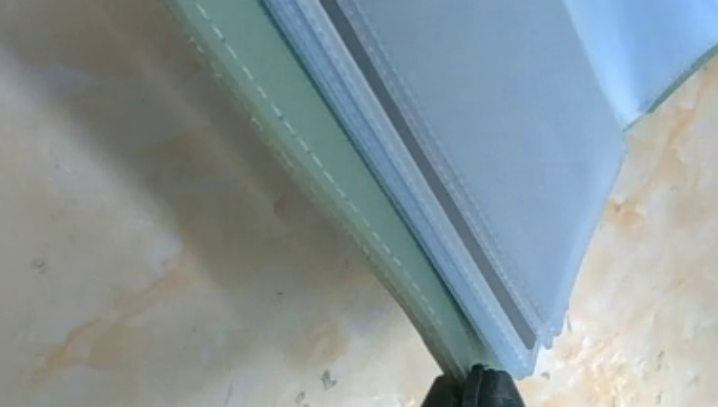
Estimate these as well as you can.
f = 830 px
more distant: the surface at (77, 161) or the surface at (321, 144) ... The surface at (77, 161)
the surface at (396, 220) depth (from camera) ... 5 inches
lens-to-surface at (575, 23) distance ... 7 inches
